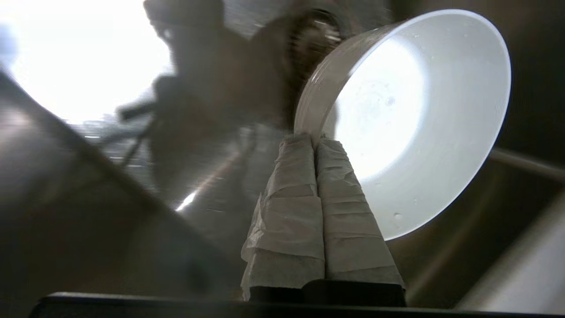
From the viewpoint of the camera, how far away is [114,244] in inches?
10.42

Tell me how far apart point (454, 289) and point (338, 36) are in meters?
0.316

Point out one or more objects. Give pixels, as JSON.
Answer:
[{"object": "small white bowl", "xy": [410, 119]}]

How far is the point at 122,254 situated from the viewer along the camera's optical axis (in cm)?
27.0

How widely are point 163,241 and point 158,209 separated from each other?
1.41 inches

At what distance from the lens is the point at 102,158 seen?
0.805 ft

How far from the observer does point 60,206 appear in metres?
0.237

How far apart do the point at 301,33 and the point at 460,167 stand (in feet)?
0.664

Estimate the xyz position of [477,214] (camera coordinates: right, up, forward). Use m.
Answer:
(0.245, -0.069, 0.356)

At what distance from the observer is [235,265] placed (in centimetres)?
34.3

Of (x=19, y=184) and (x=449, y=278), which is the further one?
(x=449, y=278)

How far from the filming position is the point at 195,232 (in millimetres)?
307

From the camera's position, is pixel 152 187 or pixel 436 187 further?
pixel 152 187

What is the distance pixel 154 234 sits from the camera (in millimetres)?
284

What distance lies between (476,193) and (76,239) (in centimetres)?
45.3

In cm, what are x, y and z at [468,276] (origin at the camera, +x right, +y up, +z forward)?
(21.1, -13.2, 32.1)

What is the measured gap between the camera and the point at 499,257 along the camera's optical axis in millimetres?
317
